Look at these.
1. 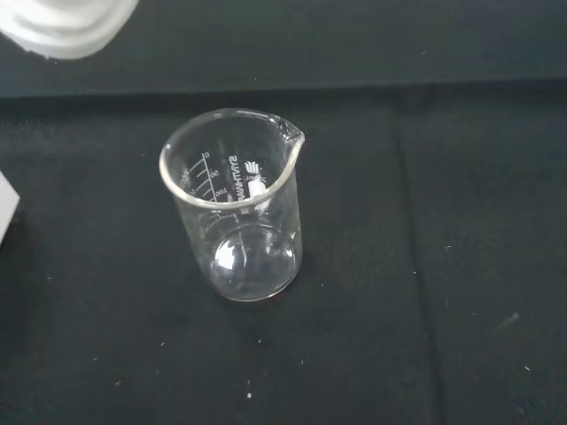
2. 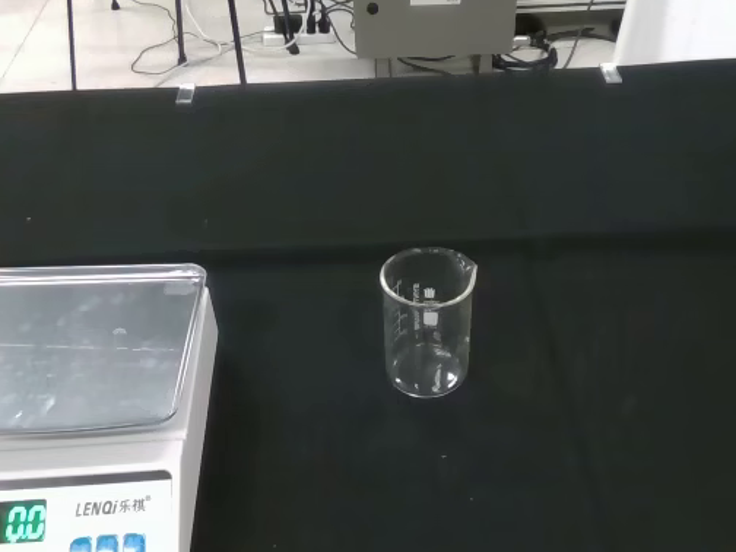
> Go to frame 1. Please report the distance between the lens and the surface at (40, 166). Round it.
16 inches
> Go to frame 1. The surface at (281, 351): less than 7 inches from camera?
nope
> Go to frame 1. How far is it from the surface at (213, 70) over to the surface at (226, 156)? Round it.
8 inches
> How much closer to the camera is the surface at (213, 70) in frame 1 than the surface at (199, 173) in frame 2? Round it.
17 inches
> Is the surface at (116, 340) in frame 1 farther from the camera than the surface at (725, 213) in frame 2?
nope
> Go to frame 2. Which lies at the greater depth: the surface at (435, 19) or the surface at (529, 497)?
the surface at (435, 19)
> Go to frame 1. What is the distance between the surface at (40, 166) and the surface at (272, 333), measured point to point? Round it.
9 inches
